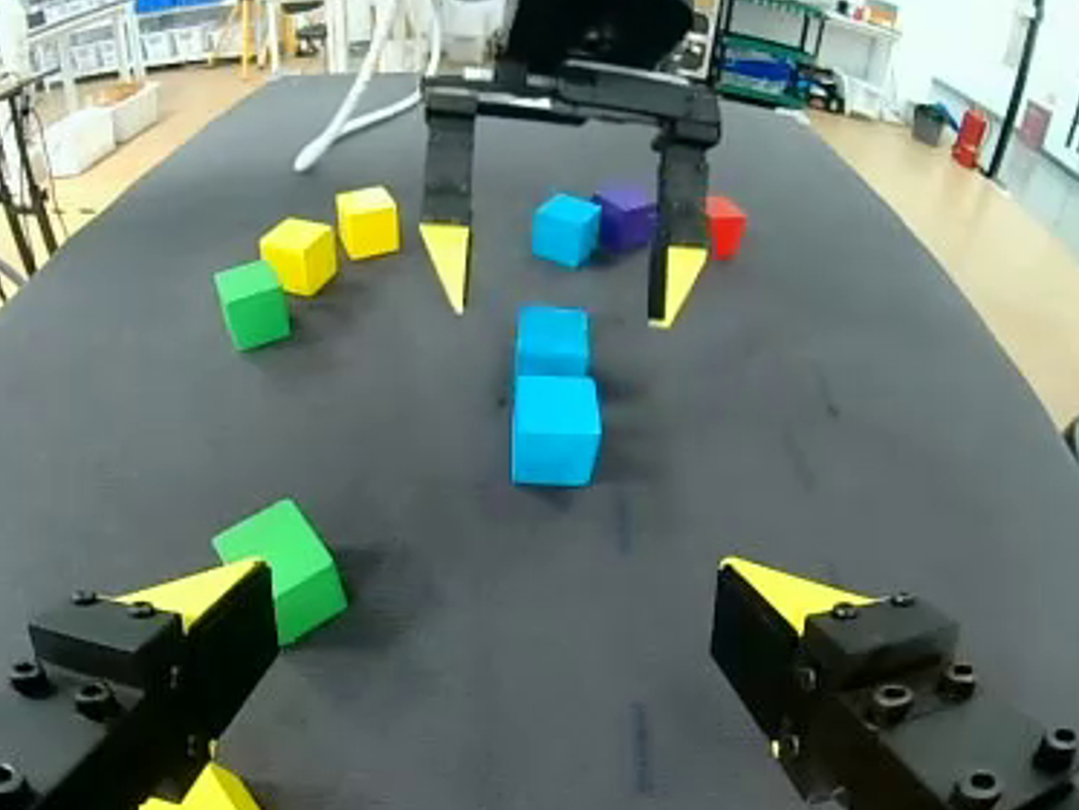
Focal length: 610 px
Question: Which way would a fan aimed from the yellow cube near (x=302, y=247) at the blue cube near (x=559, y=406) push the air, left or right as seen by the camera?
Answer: right

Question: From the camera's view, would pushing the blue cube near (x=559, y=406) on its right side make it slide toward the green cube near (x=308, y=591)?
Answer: yes

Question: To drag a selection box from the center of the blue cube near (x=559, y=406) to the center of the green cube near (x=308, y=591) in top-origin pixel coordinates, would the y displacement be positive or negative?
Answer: positive

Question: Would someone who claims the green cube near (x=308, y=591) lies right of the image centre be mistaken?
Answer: yes

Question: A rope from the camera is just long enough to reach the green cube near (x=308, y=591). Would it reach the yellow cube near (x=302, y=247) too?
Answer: no

